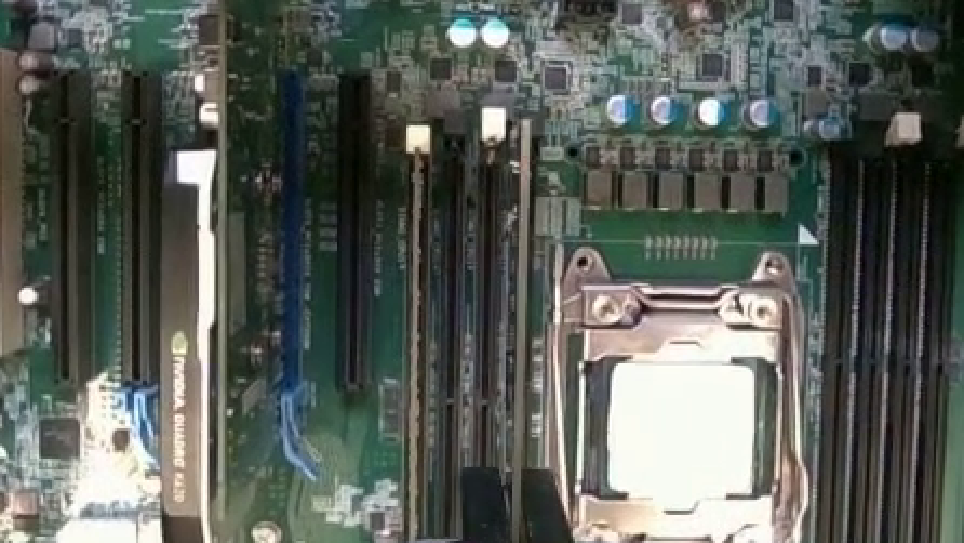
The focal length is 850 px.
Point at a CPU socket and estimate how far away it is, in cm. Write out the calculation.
Position in the image: (677, 377)
Endpoints: (554, 405), (802, 405)
Span in pixels = 802 - 554 = 248 px
Real span ~ 7.4 cm
Distance from the camera = focal length * real span / span in pixels = 850 * 7.4 / 248 = 25.4 cm
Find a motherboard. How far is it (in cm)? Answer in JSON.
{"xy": [279, 226], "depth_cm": 23.0}
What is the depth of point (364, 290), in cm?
24.7
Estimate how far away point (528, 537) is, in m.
0.125
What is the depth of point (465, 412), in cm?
24.9
